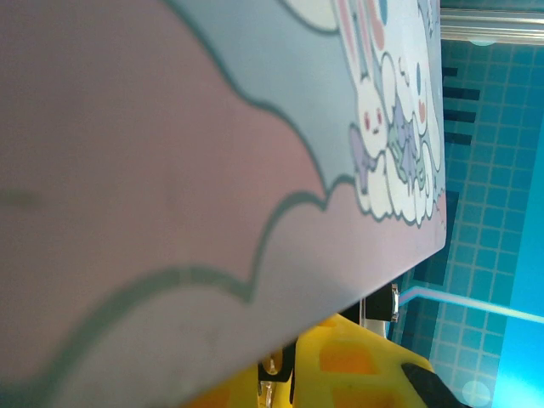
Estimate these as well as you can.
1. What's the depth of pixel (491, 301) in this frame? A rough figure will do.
58 centimeters.
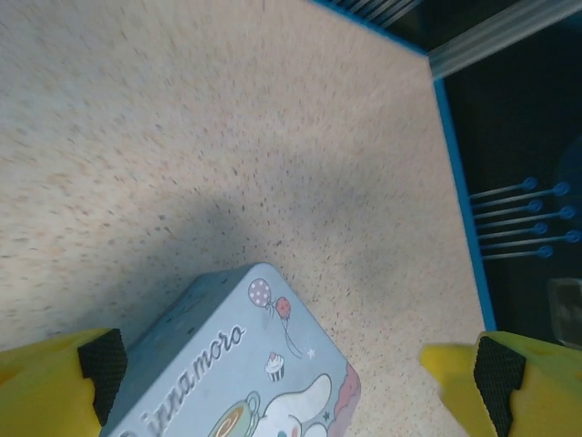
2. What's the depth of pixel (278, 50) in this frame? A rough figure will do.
37 centimeters.
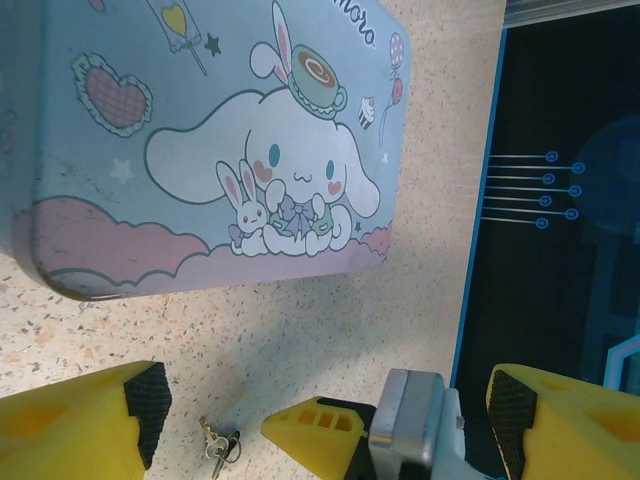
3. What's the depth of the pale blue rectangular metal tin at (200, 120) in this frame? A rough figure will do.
11 centimeters.
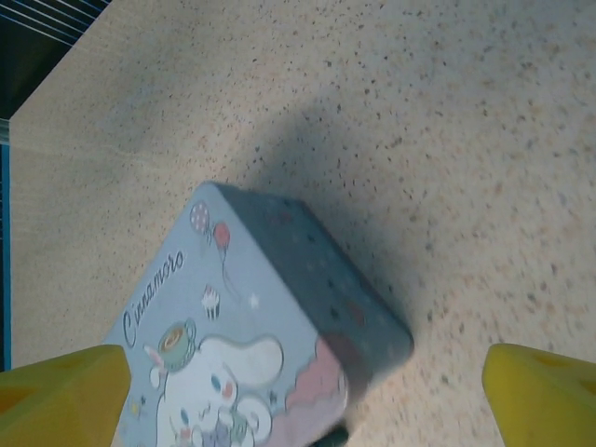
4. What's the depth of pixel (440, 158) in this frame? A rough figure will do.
19 centimeters.
